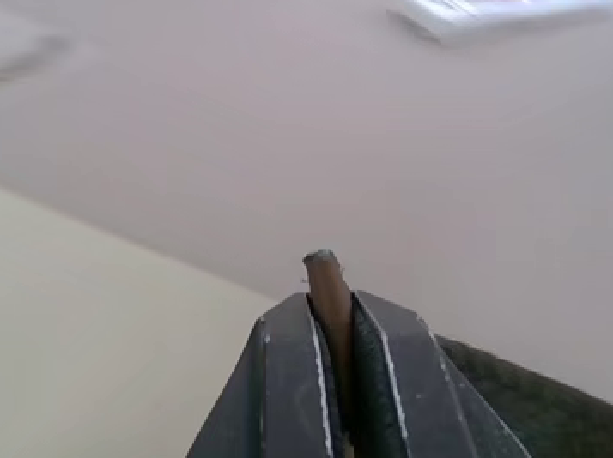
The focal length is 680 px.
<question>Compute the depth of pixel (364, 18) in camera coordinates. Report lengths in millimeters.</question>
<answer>336 mm.</answer>
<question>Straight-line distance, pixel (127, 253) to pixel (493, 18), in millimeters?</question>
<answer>262 mm.</answer>
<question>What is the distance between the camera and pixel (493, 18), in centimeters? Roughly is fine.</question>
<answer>36 cm.</answer>
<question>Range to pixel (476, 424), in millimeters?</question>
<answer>67 mm.</answer>
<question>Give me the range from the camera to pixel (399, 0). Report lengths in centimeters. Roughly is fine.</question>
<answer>36 cm.</answer>
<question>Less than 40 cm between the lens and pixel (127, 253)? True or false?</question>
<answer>True.</answer>
